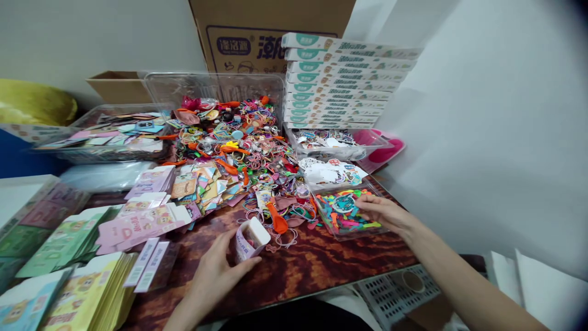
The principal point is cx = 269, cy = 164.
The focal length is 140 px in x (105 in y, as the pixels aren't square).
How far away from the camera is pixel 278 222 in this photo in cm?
38.0

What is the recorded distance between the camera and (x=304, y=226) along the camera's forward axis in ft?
1.306

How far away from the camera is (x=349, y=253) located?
13.89 inches

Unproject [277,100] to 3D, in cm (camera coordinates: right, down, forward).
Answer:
(3.1, -33.2, 56.5)

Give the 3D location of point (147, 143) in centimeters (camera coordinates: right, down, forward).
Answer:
(-43.5, -9.9, 51.6)

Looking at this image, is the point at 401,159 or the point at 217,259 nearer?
the point at 217,259

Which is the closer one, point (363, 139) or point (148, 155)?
point (148, 155)

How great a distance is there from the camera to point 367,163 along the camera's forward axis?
0.897m

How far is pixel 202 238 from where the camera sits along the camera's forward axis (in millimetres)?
367

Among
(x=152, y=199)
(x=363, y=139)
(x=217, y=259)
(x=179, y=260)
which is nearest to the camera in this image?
(x=217, y=259)

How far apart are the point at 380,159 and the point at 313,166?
55.5 cm

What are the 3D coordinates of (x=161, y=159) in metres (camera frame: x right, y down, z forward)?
(-0.429, -0.028, 0.575)

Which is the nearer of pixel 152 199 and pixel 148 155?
pixel 152 199

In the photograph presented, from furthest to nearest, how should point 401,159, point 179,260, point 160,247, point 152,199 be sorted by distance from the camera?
point 401,159, point 152,199, point 179,260, point 160,247

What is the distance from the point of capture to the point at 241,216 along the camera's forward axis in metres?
0.415

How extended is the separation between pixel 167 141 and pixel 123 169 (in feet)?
0.669

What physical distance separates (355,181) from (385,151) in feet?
1.526

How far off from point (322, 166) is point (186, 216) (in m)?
0.444

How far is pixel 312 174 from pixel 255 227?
27.1 cm

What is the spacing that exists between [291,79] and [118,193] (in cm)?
68.9

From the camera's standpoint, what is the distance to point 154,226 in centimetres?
33.4

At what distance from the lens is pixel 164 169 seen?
0.472 meters

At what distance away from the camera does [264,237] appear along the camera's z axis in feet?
0.887
